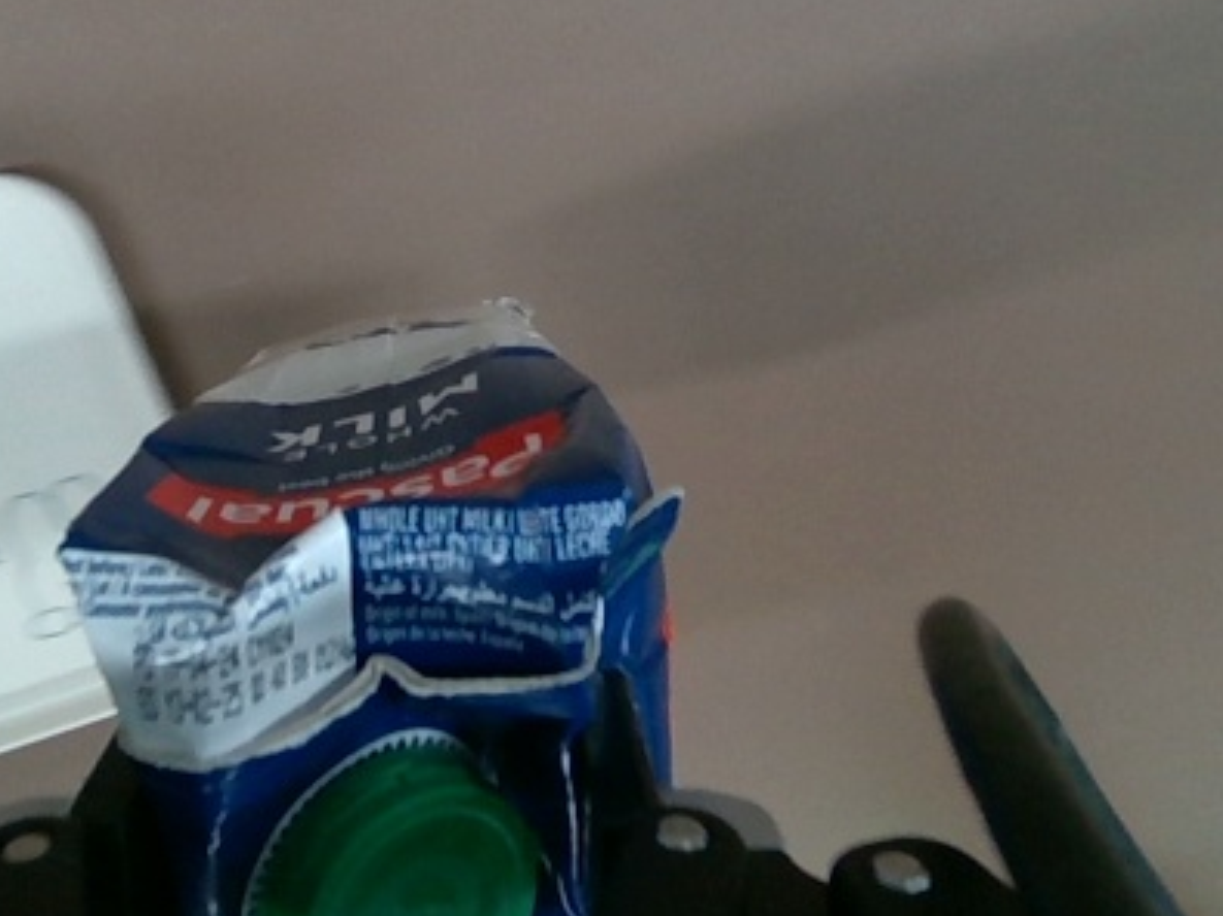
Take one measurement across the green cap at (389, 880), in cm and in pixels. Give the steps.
Physical size ≈ 3.0 cm
Endpoints: (252, 880), (537, 880)
Size in the image = 537 − 252 = 285 px
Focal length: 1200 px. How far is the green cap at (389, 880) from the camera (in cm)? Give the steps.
Depth = focal length × physical size ÷ size in the image = 1200 × 3.0 ÷ 285 = 12.6 cm
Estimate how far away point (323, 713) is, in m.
0.125
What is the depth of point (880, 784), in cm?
52.6
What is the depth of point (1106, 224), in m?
0.457
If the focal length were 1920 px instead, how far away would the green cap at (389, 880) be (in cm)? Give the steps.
Depth = focal length × physical size ÷ size in the image = 1920 × 3.0 ÷ 285 = 20.2 cm
